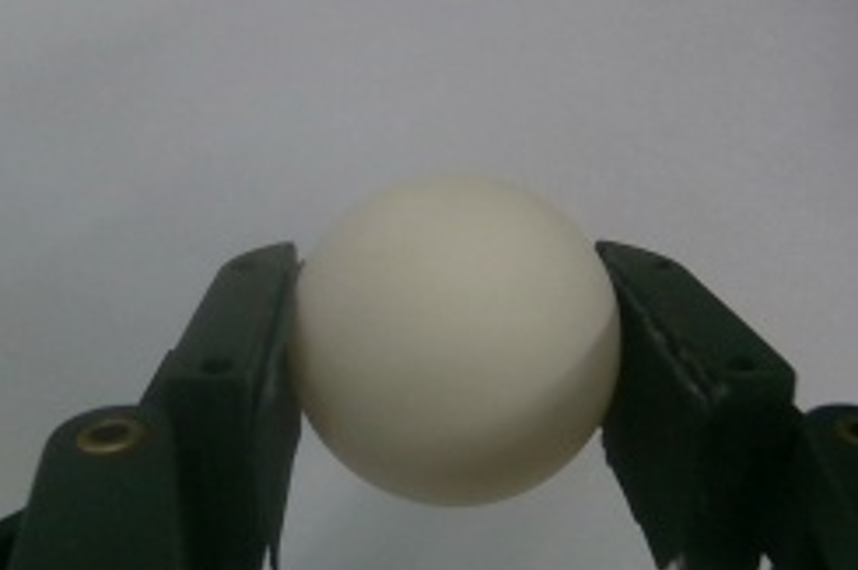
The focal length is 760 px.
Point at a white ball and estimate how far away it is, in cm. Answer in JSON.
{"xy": [457, 309], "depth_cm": 6.7}
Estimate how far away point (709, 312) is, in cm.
6.8
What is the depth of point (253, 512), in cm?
7.5
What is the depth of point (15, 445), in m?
0.17
